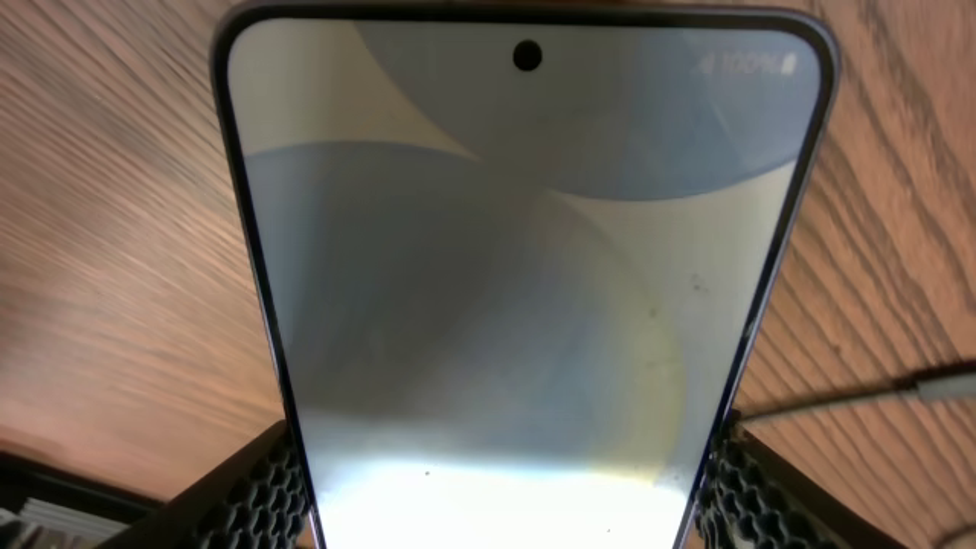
Question: Where does the phone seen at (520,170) sit laterally compared with the fingertips, in mm? Use signs: + is right.
Answer: +5

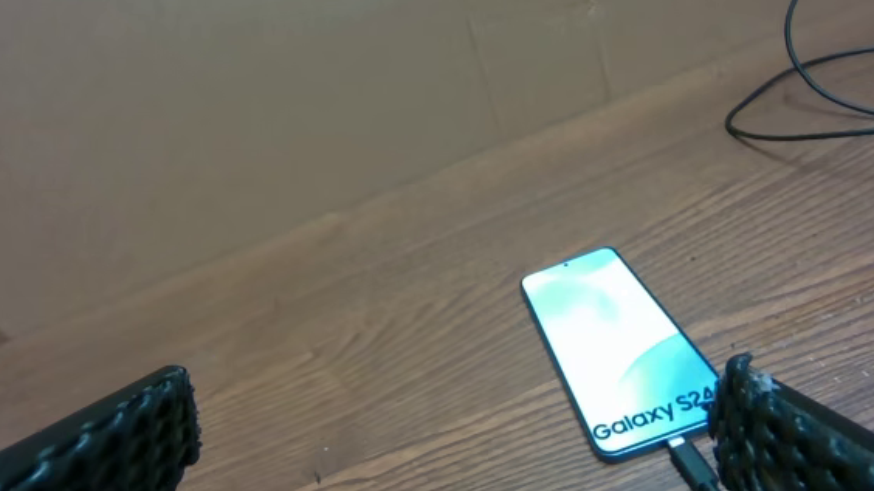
Question: Where does the phone sit laterally compared with the fingertips, in mm? Count right as positive.
Answer: +111

